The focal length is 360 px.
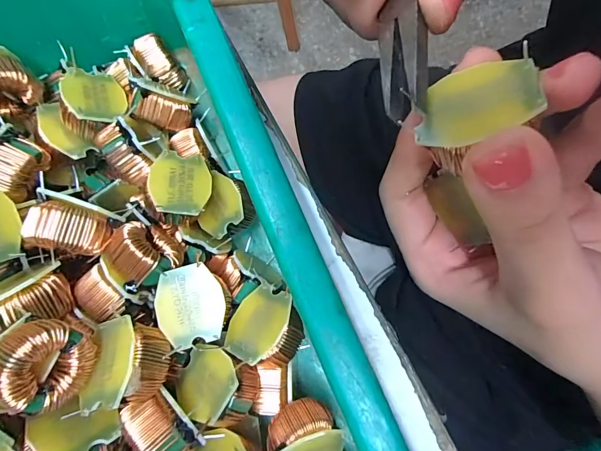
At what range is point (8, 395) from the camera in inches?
4.20

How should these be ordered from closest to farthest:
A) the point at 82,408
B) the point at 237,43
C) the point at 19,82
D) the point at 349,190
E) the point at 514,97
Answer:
1. the point at 514,97
2. the point at 82,408
3. the point at 19,82
4. the point at 349,190
5. the point at 237,43

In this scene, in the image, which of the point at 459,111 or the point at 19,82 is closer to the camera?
the point at 459,111

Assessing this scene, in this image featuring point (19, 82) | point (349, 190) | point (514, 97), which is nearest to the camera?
point (514, 97)

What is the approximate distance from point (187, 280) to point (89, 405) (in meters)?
0.051

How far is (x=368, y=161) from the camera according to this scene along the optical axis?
42.0 centimetres

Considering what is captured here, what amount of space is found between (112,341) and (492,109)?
14.1 cm

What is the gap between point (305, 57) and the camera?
41.19 inches

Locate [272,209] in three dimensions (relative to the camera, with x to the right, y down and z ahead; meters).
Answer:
(-0.009, -0.005, 0.118)

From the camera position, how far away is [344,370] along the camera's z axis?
106mm

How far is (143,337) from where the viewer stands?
0.427ft

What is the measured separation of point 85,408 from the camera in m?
0.123

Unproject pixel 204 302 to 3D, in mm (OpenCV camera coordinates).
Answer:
(-37, 30, 141)

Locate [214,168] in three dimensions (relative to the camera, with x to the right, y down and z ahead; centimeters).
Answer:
(-4.1, -2.8, 17.7)

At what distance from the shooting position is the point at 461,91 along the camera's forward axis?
0.321 ft

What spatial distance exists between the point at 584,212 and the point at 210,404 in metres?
0.152

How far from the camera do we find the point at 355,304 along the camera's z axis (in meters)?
0.188

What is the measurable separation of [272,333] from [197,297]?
1.27 inches

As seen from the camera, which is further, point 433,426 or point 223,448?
point 433,426

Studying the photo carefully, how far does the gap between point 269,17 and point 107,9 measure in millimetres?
1023

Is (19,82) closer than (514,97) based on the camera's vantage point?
No

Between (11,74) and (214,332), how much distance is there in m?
0.141

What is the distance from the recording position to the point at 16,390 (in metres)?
0.108
